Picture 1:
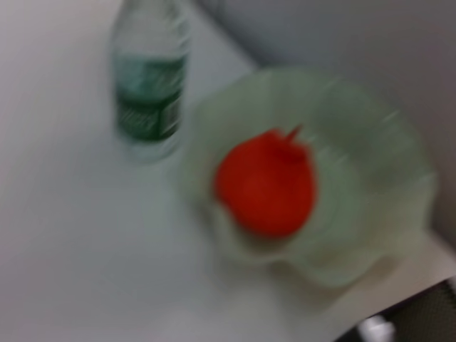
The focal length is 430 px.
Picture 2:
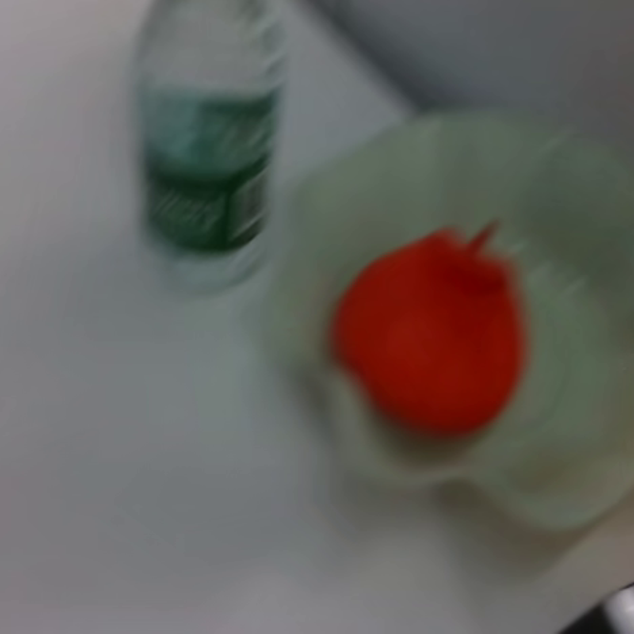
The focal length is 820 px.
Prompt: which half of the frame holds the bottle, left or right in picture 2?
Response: left

